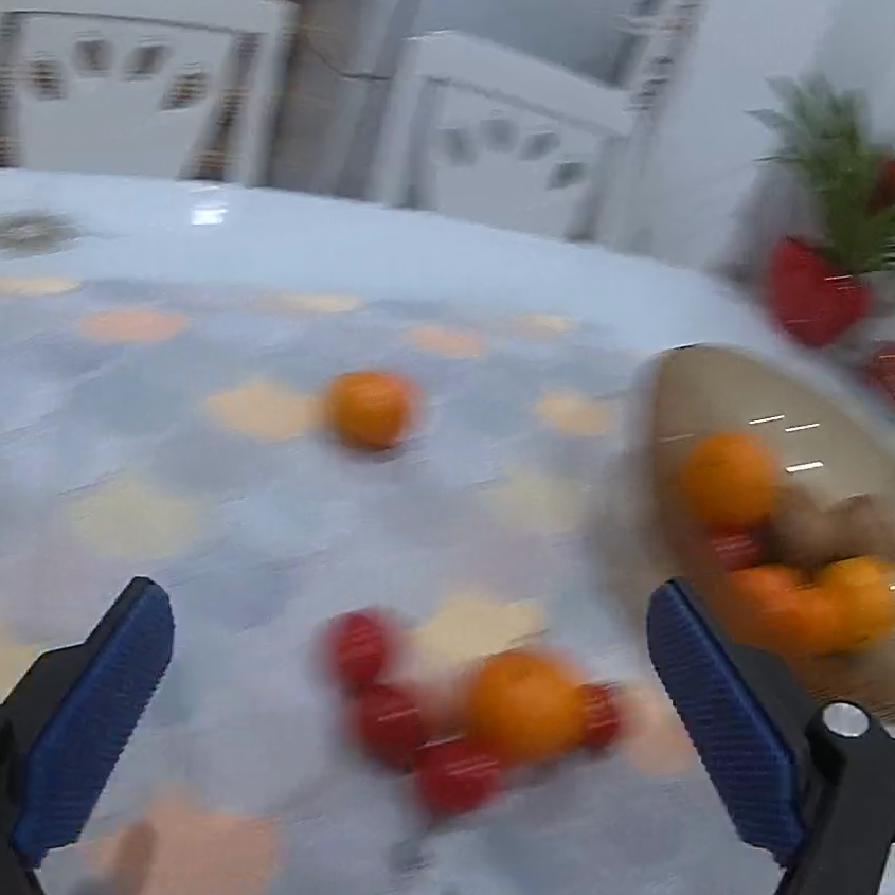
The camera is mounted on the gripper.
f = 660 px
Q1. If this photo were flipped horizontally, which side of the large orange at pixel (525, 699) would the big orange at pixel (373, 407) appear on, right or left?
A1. right

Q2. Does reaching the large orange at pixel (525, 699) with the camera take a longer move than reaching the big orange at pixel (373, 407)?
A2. no

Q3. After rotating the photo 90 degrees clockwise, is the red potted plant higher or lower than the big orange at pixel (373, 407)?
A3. lower

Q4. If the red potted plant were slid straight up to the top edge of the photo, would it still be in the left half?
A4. no

